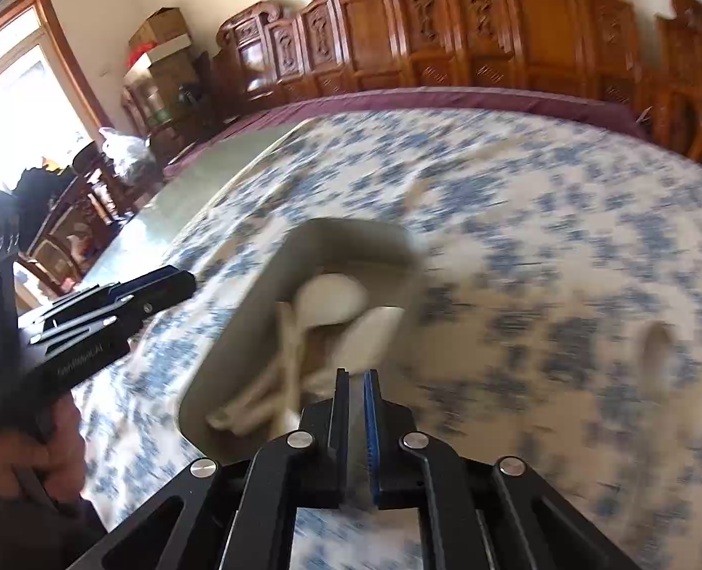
- Can you tell how much farther the camera is from point (262, 55) than from point (319, 522)?
- 110 centimeters
- Find the pale rectangular tray and give the pixel. Answer absent if you can't see it.
- (235, 337)
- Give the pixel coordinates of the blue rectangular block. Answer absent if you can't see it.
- absent
